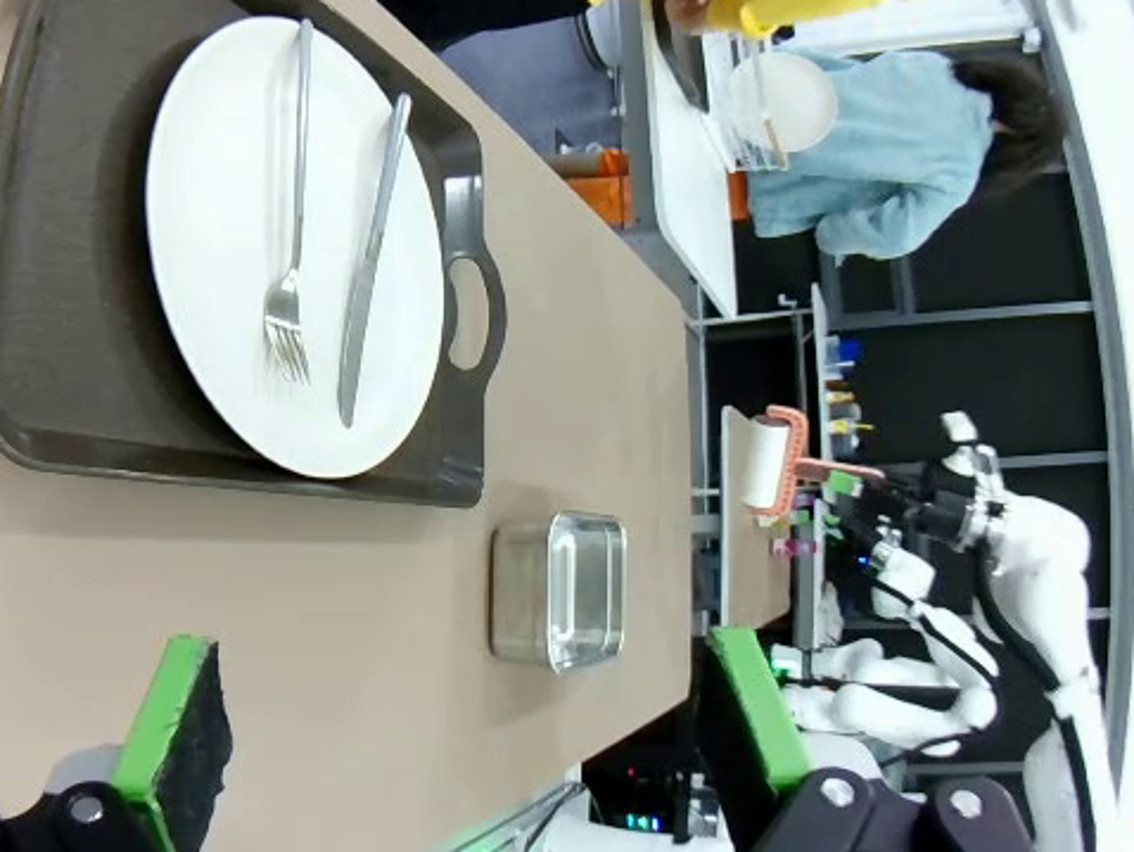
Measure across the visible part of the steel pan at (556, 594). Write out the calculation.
Real size ≈ 12.1 cm
Opposite edges: (558, 513), (558, 672)
Size in the image = 672 - 513 = 159 px
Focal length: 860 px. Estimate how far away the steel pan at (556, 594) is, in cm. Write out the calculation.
Depth = focal length × real size / size in the image = 860 × 12.1 / 159 = 65.4 cm
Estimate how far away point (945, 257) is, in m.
4.227
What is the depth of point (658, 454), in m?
1.092
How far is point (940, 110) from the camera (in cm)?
169.0
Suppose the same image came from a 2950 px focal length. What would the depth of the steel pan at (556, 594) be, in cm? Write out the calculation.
Depth = focal length × real size / size in the image = 2950 × 12.1 / 159 = 224.5 cm
